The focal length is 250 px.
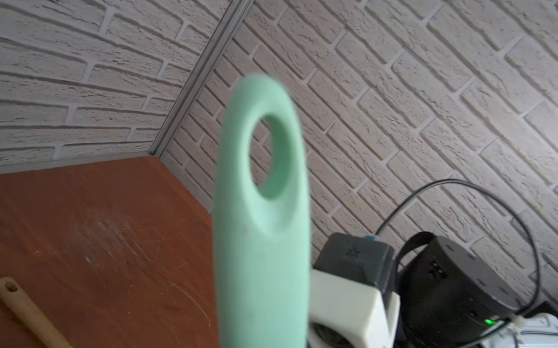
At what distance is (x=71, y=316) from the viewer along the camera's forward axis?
27.6 centimetres

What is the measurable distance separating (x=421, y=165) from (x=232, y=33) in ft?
1.638

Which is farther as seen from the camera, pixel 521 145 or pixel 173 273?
pixel 521 145

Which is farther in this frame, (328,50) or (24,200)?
(328,50)

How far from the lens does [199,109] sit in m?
0.646

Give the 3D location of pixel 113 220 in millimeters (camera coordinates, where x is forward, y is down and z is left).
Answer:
(379, 69, 258)

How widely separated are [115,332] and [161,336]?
0.055m

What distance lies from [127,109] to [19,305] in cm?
39.5

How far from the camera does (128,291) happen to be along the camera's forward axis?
32.3cm

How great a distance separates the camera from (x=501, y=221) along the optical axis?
0.538m

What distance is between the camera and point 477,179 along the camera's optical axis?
1.778ft

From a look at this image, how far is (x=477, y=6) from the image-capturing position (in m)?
0.488

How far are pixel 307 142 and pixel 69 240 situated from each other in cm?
54.7

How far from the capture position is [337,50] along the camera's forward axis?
2.030 feet

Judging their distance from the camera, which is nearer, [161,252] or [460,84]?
[161,252]

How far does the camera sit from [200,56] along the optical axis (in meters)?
0.579

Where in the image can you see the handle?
[260, 280]

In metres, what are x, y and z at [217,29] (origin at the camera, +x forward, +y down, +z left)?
(0.552, -0.279, 0.130)
